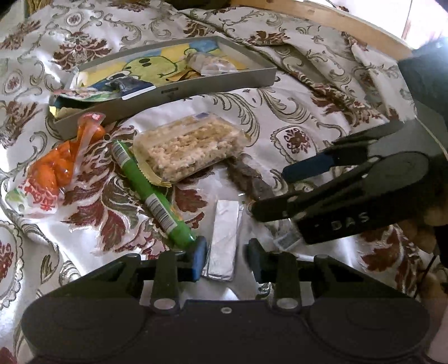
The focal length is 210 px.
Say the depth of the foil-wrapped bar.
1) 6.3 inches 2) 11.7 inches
1
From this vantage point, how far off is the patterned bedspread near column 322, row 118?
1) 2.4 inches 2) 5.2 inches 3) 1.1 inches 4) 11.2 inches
4
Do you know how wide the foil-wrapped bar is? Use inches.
0.8 inches
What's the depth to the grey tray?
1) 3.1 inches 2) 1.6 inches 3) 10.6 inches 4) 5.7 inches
3
